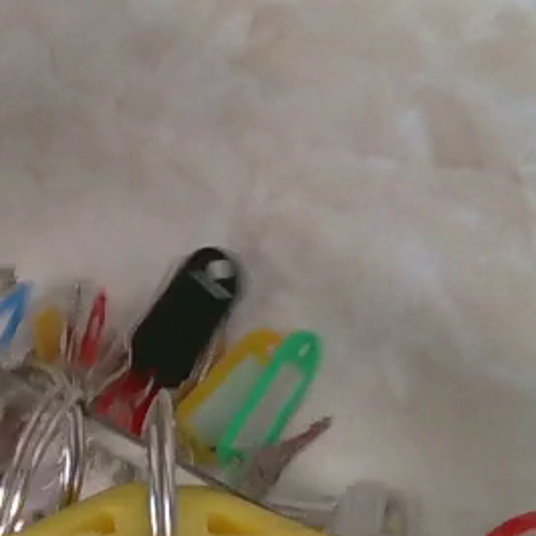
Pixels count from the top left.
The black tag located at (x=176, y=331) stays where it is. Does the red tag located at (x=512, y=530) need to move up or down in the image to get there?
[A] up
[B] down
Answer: A
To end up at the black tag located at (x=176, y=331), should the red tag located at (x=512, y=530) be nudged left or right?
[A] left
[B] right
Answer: A
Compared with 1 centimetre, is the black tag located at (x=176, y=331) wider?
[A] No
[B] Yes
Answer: B
